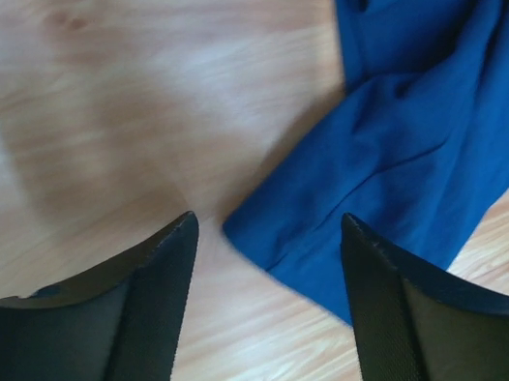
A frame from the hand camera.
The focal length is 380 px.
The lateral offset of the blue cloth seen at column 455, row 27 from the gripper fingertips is nine centimetres to the right.
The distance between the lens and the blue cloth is seventeen centimetres.
